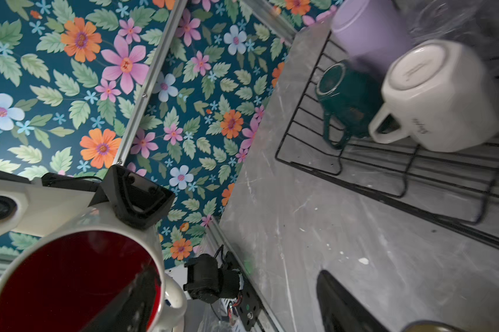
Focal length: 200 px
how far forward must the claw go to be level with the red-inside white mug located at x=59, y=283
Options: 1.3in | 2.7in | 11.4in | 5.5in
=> 1.3in
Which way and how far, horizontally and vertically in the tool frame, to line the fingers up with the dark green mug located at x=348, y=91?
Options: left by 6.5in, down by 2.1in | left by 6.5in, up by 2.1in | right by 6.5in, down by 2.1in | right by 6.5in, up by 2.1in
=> right by 6.5in, up by 2.1in
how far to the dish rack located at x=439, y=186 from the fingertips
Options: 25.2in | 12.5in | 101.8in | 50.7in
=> 12.5in
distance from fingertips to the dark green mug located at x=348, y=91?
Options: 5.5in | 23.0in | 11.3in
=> 11.3in
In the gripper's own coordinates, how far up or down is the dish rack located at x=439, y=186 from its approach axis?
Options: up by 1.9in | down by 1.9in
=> down by 1.9in
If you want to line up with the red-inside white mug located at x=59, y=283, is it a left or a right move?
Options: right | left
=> left
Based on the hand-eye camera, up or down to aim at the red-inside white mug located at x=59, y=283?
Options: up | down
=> down
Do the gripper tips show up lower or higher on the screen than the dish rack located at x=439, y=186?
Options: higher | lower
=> lower
